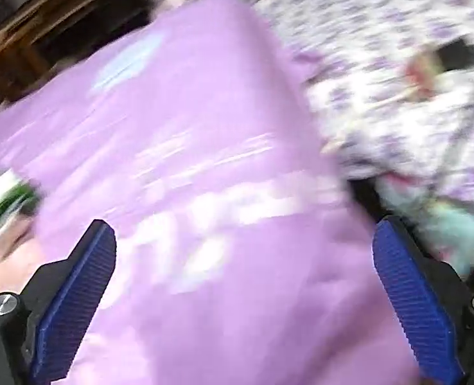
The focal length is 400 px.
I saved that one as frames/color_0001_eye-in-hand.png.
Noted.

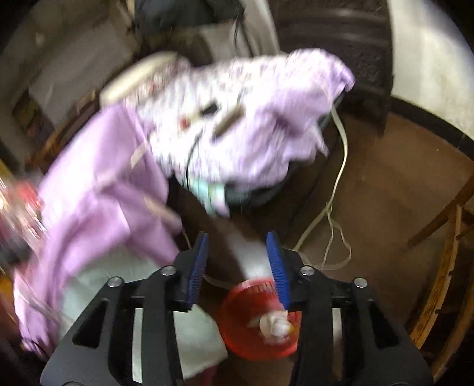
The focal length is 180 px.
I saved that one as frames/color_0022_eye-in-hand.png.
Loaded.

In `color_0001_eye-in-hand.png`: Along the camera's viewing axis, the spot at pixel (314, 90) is 65.0 centimeters out.
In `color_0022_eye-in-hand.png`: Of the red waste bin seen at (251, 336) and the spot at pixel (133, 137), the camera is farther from the spot at pixel (133, 137).
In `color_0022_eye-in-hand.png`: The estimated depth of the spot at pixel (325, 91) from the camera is 44.1 centimeters.
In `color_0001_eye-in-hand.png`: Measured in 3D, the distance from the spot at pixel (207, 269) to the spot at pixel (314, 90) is 48.9 centimeters.
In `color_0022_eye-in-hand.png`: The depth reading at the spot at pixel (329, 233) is 54.8 centimeters.
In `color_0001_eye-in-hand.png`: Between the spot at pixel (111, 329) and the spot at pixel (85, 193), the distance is 17.5 centimeters.
